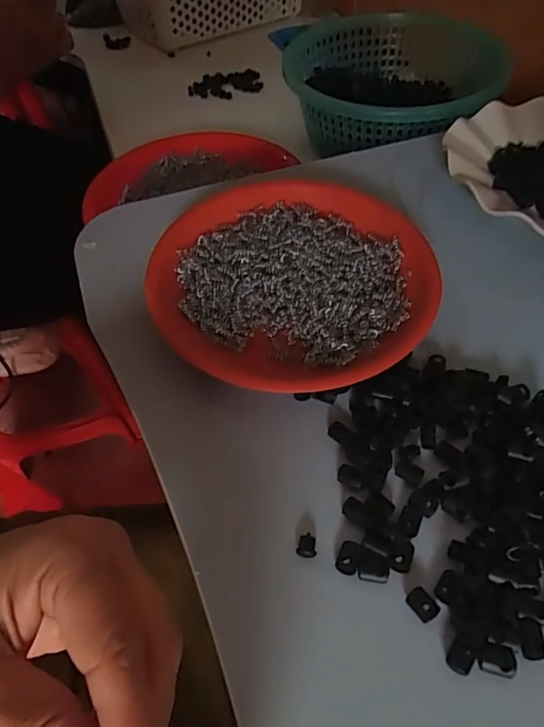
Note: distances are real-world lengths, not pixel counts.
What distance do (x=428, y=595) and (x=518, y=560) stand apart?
0.155 feet

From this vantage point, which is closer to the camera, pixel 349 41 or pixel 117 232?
pixel 117 232

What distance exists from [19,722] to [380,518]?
0.179 m

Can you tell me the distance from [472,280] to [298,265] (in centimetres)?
12.7

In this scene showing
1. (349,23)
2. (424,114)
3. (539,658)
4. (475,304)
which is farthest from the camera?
(349,23)

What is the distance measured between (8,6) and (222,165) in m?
0.272

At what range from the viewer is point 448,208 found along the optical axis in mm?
407

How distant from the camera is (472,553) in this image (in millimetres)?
253

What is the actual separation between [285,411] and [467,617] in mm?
144

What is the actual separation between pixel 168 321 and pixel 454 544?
0.703 ft

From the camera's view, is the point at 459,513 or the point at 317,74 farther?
the point at 317,74

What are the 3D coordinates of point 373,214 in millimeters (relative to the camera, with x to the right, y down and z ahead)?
(78, -114, 385)

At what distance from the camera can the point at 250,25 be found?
2.522 ft

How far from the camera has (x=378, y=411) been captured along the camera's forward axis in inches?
11.98

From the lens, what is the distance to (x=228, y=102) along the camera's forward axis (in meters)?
0.672

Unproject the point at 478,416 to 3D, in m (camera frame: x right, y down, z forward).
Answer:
(0.123, 0.032, 0.298)

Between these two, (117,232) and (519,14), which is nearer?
(117,232)

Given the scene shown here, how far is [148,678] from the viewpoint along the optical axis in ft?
0.510

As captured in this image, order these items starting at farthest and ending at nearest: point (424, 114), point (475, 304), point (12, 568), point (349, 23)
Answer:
1. point (349, 23)
2. point (424, 114)
3. point (475, 304)
4. point (12, 568)

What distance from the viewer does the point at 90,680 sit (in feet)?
0.484

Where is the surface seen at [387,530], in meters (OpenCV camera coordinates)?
(0.061, 0.088, 0.262)

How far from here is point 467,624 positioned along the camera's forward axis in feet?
0.759

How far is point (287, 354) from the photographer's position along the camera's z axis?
0.331m
